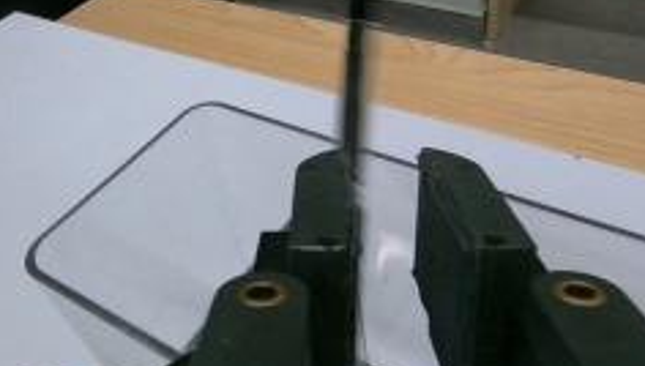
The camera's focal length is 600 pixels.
Let me know the depth of the spot at pixel <449, 107>. -> 1.1 feet
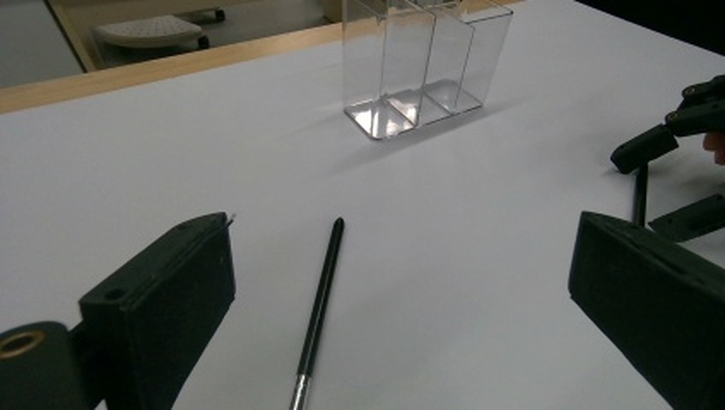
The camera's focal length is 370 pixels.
Let me know the depth of the spot at pixel <35, 29>. -> 3.5 feet
